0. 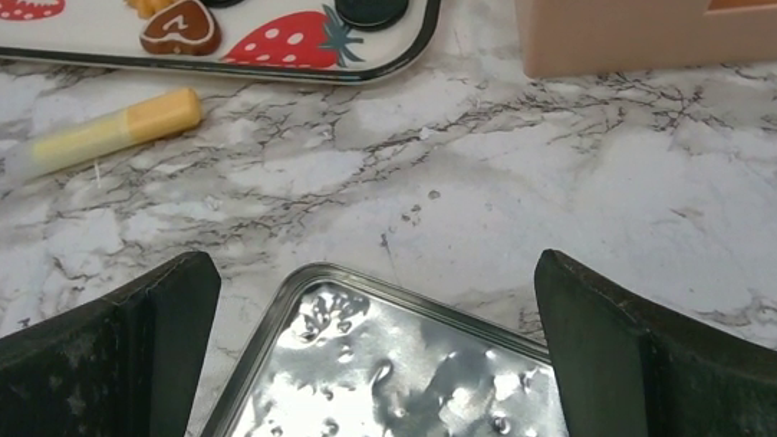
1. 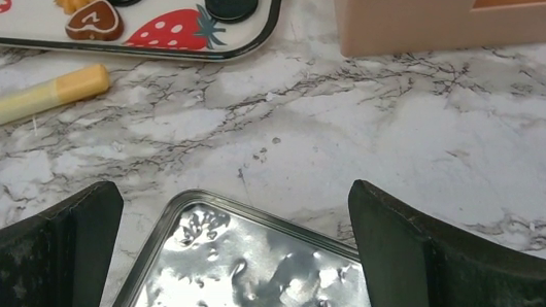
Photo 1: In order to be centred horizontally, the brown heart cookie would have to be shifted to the right.
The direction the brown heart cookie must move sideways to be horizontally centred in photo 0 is right.
